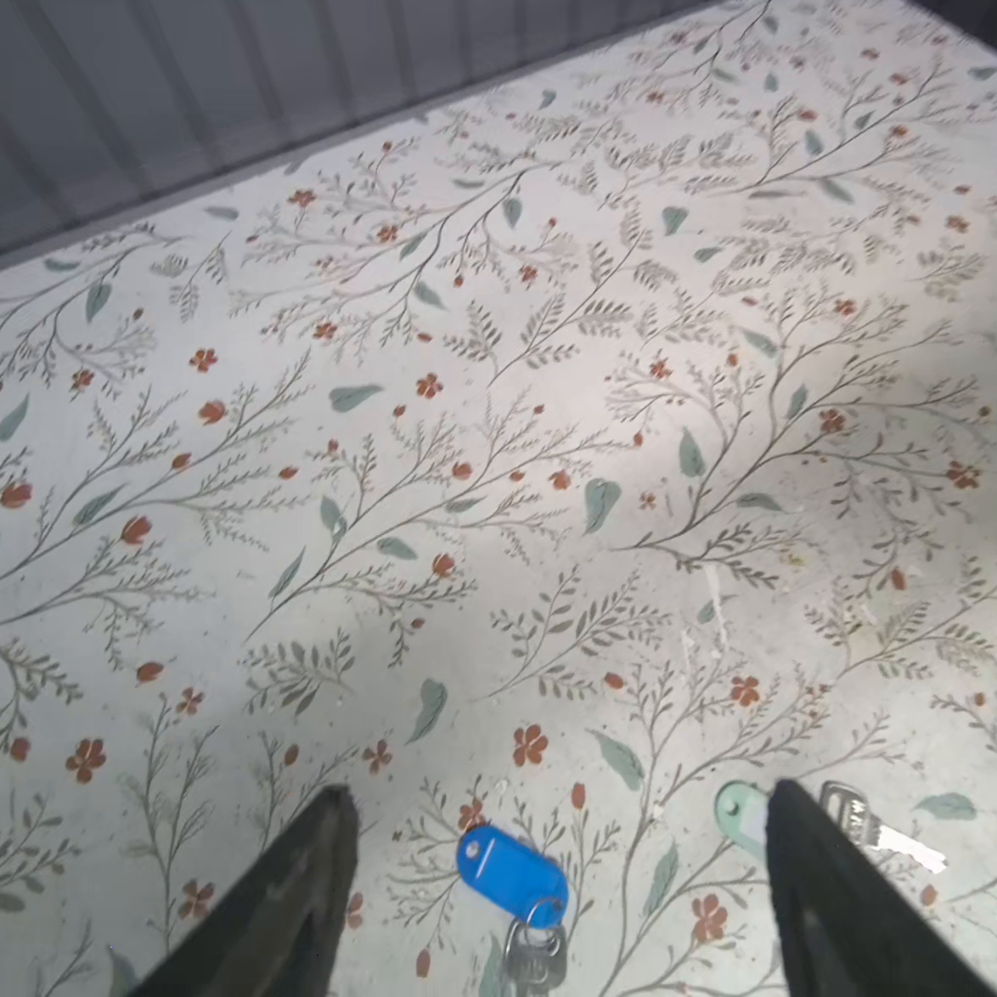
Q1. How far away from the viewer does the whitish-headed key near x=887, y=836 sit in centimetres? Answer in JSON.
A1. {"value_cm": 24.6}

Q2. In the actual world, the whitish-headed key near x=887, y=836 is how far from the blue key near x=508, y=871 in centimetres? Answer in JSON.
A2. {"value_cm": 16.3}

